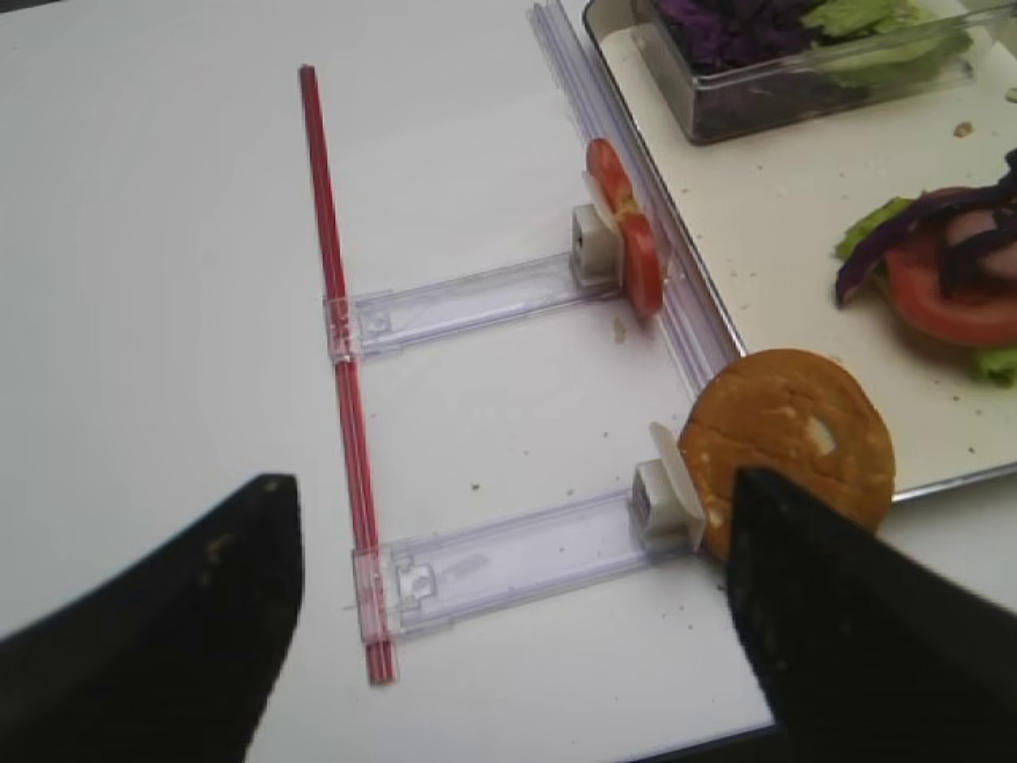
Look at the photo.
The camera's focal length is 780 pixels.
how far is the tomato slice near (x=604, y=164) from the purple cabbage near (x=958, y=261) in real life about 16.0 centimeters
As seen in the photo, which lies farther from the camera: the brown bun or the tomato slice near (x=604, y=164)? the tomato slice
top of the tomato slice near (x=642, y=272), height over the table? about 5.8 centimeters
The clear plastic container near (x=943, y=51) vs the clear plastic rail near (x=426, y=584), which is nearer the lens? the clear plastic rail
